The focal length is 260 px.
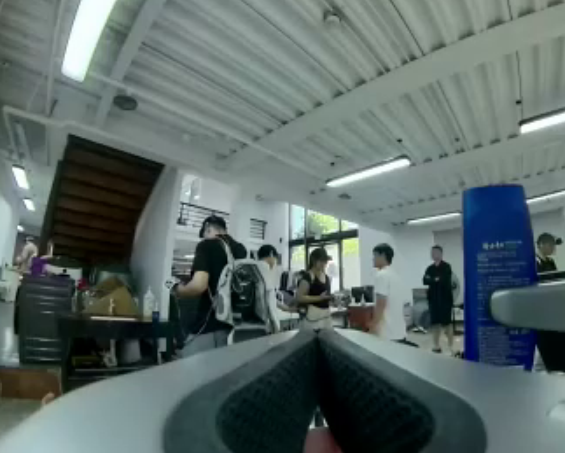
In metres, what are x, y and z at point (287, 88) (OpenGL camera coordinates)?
(0.023, 1.212, -2.135)

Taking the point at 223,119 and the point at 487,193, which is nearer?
the point at 487,193

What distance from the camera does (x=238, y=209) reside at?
3.631 m

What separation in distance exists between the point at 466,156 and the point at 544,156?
1464 millimetres

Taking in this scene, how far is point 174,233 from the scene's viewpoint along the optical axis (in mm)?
3188

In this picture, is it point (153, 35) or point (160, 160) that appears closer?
point (153, 35)

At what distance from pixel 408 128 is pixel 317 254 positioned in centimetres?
176.6

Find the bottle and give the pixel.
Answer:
[499,277]

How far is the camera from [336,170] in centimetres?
385.6

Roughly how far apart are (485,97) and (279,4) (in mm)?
2083

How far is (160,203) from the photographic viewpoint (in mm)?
3419

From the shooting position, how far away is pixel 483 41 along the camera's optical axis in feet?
4.139

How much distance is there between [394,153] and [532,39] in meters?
2.202

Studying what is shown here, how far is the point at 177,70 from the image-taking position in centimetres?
193.9

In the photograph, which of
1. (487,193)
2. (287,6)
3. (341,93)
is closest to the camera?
(487,193)

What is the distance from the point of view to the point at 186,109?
2.450m

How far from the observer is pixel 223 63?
186.6cm

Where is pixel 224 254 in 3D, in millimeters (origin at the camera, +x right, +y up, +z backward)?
(-369, -180, -1698)
